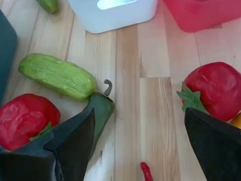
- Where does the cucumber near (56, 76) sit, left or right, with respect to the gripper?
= left
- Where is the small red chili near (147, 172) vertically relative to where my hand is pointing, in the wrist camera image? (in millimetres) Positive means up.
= -108
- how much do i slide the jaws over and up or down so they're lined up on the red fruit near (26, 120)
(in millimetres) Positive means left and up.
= 113, -42
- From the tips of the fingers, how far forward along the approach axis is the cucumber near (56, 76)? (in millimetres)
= 119
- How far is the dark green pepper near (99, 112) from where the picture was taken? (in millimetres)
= 210
